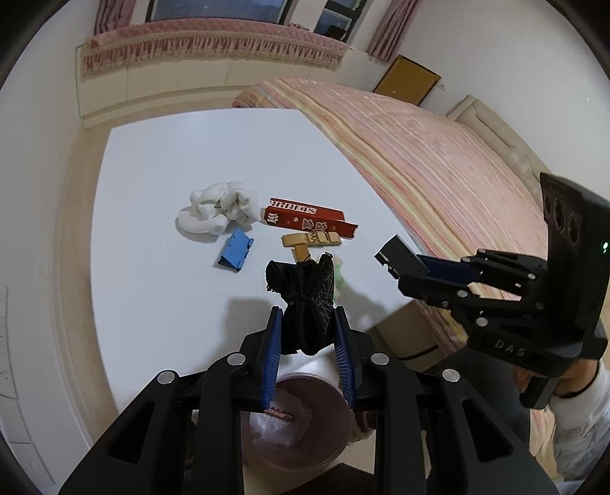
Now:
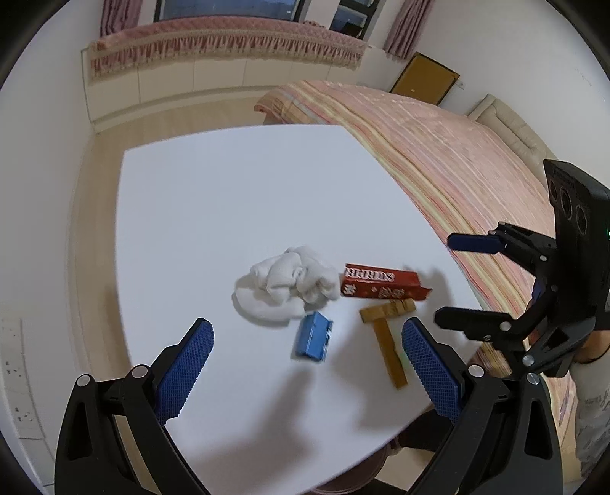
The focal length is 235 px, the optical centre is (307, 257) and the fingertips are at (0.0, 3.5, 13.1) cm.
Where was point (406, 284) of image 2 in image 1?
[329, 219]
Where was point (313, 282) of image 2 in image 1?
[233, 198]
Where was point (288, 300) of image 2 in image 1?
[214, 216]
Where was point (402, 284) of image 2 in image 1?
[325, 218]
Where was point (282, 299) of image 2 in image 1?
[208, 214]
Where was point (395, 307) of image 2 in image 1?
[316, 237]
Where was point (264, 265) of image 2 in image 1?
[199, 190]
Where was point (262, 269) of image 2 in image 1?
[197, 193]
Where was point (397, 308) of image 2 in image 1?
[319, 238]
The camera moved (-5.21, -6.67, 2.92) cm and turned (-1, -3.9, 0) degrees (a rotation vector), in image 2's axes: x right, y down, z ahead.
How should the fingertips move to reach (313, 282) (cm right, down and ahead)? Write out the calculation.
In image 1: (233, 198)
Lens distortion: small
Without the rotation = (233, 198) rotated by (1, 3.9, 0) degrees = (250, 195)
Parallax in y = 195 - 282 = -87 px
Pixels from centre = 195 - 257 = -62 px
Depth = (focal length · move down - pixels from centre · move ahead) / parallax = (235 · (-6.67) - (-62) · 2.92) / (-87) = (-1567.45 - (-181.04)) / (-87) = -1386.41 / (-87) = 15.9 cm
Right of the camera = (x - centre x) · depth / focal length = (313 - 307) · 15.9 / 235 = 0.4 cm
Down from the camera = (y - centre y) · depth / focal length = (282 - 257) · 15.9 / 235 = 1.7 cm
Offset = (right, down, depth) - fingertips = (0.4, 1.7, 15.9) - (0.0, 3.5, 13.1) = (0.4, -1.8, 2.8) cm
Between the fingers? no
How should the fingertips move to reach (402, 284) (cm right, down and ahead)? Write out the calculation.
In image 1: (325, 218)
Lens distortion: small
Without the rotation = (325, 218) rotated by (1, 3.9, 0) degrees = (341, 213)
Parallax in y = 213 - 284 = -71 px
Pixels from centre = 213 - 257 = -44 px
Depth = (focal length · move down - pixels from centre · move ahead) / parallax = (235 · (-6.67) - (-44) · 2.92) / (-71) = (-1567.45 - (-128.48)) / (-71) = -1438.97 / (-71) = 20.3 cm
Right of the camera ≈ 8.7 cm
Down from the camera ≈ 2.5 cm
Offset = (right, down, depth) - fingertips = (8.7, 2.5, 20.3) - (0.0, 3.5, 13.1) = (8.7, -1.0, 7.2) cm
Between the fingers? no
